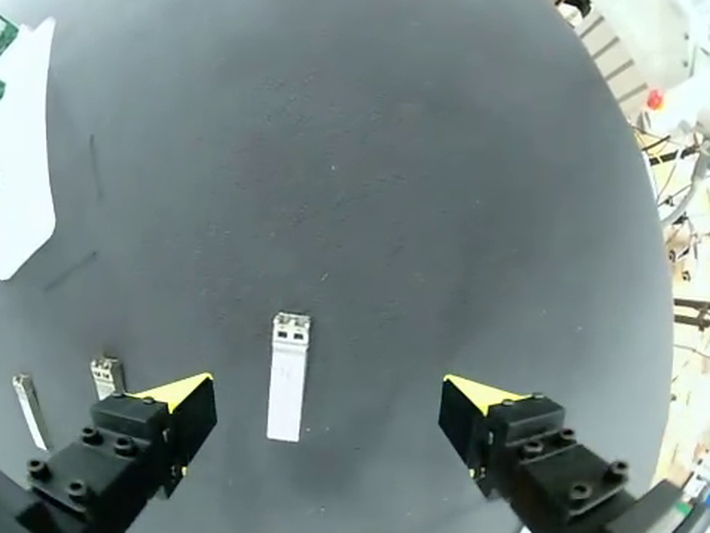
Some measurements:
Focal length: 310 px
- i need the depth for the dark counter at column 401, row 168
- 5.1 in from the camera.
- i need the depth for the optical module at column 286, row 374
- 4.7 in from the camera.
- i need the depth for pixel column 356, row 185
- 5.1 in from the camera.
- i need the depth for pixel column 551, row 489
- 1.7 in from the camera.
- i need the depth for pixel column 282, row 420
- 4.7 in from the camera.
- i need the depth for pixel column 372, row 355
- 5.1 in from the camera.
